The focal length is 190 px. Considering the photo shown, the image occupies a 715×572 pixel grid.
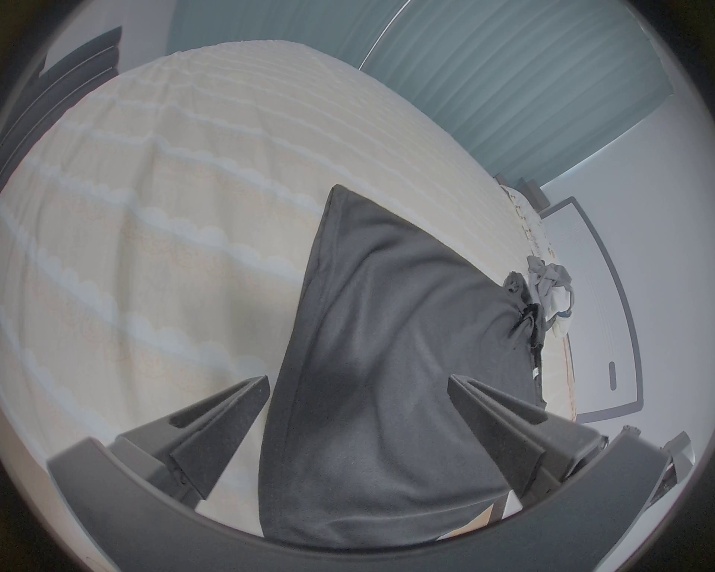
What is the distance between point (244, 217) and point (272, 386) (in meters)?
0.13

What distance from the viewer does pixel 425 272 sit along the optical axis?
0.743 ft

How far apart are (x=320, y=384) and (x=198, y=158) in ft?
0.76

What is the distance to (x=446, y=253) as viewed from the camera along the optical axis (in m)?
0.26

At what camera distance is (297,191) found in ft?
0.58

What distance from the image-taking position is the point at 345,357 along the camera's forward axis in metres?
0.14

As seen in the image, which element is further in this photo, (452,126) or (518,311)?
(452,126)

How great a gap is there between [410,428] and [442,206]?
14.38 inches

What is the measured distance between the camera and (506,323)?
1.023 ft

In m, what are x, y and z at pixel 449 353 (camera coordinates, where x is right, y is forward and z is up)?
(0.107, 0.205, -0.079)

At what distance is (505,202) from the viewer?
2.823ft

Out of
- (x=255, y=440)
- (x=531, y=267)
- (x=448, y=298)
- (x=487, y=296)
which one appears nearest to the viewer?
(x=255, y=440)

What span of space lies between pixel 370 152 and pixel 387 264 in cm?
21.5

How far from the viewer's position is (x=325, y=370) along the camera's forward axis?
0.13 m

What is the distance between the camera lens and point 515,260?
1.704 feet

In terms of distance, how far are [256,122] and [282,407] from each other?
12.22 inches

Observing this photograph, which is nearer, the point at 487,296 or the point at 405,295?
the point at 405,295

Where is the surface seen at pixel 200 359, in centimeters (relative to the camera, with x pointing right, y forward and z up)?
(-9.8, 9.6, -4.6)

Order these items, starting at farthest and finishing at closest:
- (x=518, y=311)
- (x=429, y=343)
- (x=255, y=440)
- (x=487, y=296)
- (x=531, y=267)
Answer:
(x=531, y=267) > (x=518, y=311) > (x=487, y=296) > (x=429, y=343) > (x=255, y=440)

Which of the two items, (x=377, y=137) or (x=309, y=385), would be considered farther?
(x=377, y=137)

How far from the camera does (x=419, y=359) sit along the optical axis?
7.09 inches

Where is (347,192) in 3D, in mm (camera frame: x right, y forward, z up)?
(-11, 202, 104)

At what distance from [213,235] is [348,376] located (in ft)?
0.49
